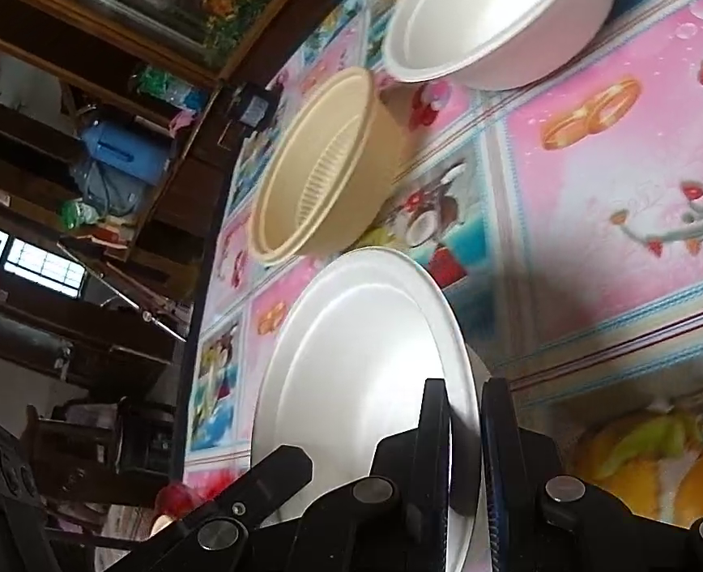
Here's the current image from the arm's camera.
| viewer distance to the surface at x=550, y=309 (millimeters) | 180 |
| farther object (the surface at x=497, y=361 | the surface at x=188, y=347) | surface at x=188, y=347 |
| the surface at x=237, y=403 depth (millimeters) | 413 |
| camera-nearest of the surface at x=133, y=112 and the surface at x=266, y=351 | surface at x=266, y=351 |
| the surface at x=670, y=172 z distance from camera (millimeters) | 150 |
